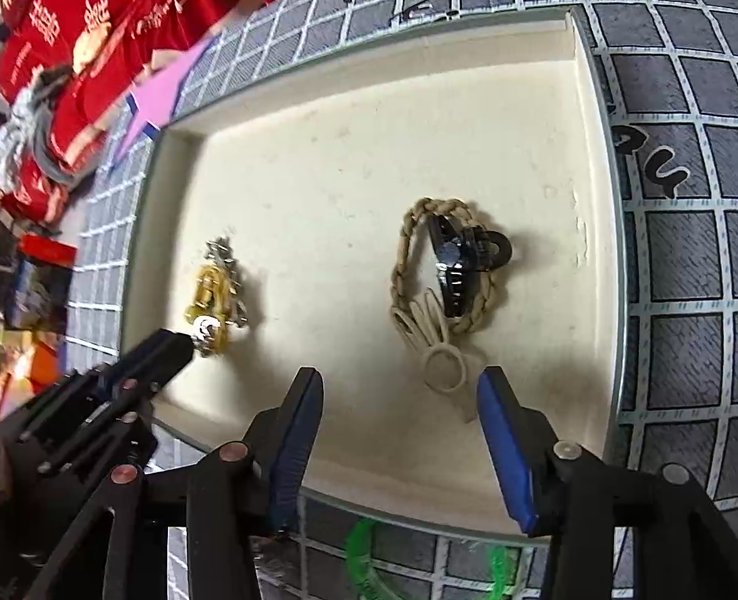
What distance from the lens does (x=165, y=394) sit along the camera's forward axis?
252mm

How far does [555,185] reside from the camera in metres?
0.144

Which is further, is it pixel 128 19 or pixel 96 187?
pixel 128 19

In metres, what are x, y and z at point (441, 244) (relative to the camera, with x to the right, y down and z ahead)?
(0.029, -0.022, 0.149)

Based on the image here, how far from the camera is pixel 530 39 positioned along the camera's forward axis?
0.136 metres

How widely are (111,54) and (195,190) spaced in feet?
3.506

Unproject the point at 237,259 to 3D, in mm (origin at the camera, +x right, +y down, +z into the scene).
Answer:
(-81, -24, 226)

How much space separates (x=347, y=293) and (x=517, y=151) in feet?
0.339

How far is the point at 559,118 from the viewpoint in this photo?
0.145 meters

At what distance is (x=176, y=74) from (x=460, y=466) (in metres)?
0.447

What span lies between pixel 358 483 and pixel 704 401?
0.500 feet

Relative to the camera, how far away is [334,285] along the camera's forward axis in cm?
18.9

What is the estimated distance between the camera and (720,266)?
0.108 m

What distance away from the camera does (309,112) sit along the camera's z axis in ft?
0.706

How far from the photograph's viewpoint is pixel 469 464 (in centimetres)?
14.8

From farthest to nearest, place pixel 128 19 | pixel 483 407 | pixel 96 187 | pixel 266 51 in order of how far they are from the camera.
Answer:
pixel 128 19
pixel 96 187
pixel 266 51
pixel 483 407

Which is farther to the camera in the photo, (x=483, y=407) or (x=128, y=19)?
(x=128, y=19)

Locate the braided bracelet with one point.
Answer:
(398, 273)
